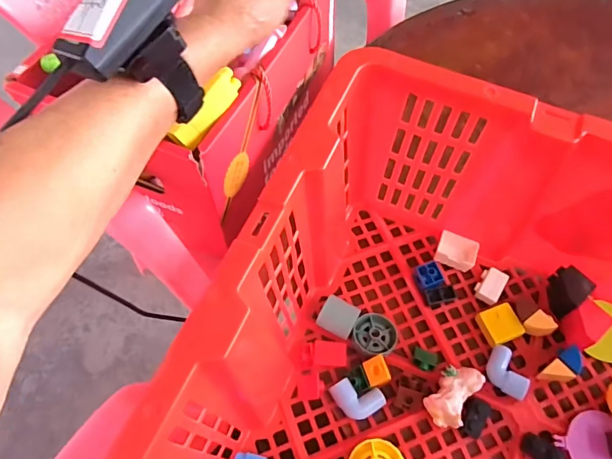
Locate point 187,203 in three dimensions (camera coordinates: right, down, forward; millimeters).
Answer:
(-130, -29, 497)

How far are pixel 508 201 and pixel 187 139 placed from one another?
297 mm

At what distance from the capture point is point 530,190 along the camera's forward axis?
0.364 meters

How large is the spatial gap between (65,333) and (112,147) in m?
0.816

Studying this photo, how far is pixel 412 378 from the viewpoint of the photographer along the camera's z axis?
0.369 metres

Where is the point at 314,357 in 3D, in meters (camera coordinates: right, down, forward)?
(0.007, 0.108, 0.374)

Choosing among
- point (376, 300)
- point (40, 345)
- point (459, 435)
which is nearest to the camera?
point (459, 435)

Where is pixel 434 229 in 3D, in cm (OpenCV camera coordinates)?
(12.9, 0.1, 44.2)

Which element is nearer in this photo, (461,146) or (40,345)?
(461,146)

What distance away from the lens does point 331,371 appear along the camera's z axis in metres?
0.383

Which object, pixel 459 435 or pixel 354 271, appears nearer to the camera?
pixel 459 435

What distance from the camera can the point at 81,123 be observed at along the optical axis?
0.238m

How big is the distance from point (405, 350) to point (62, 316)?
0.835 m

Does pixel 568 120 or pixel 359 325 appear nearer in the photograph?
pixel 568 120

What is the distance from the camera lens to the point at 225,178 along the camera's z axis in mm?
476

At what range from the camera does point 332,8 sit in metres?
0.609

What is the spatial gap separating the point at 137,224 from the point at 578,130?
38.1 cm

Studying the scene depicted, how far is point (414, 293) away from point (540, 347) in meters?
0.118

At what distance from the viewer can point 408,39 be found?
0.589 meters

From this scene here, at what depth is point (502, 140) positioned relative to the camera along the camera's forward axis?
33.9 centimetres

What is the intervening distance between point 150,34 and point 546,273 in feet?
1.264

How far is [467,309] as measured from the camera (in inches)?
16.41

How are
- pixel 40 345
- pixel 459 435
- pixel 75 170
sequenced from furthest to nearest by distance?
pixel 40 345, pixel 459 435, pixel 75 170
